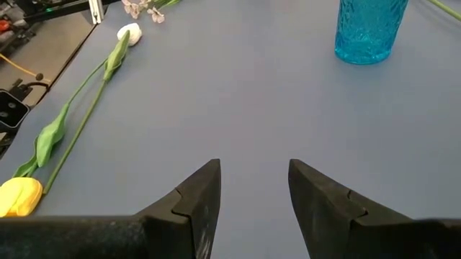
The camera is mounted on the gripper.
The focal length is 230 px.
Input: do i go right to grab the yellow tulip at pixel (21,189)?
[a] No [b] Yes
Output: [a] No
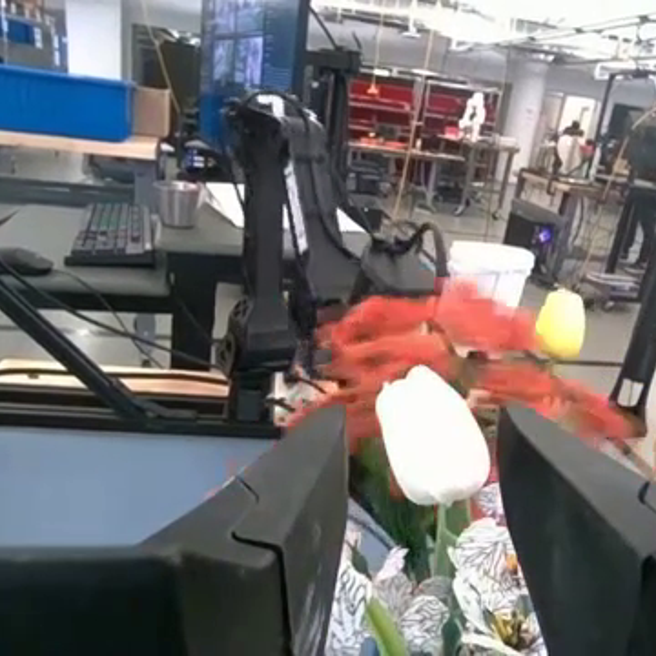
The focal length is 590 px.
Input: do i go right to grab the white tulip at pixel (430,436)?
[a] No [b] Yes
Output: [b] Yes
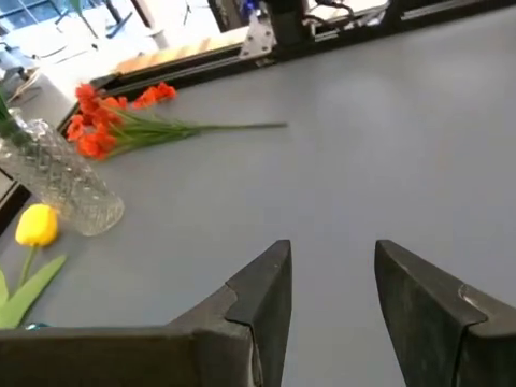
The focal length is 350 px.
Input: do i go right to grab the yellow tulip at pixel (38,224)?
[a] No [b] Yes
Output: [a] No
